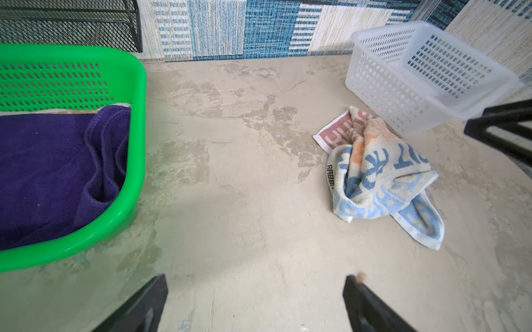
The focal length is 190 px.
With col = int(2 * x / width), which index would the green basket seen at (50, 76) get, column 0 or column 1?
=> column 0
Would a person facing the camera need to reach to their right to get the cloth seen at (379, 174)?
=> no
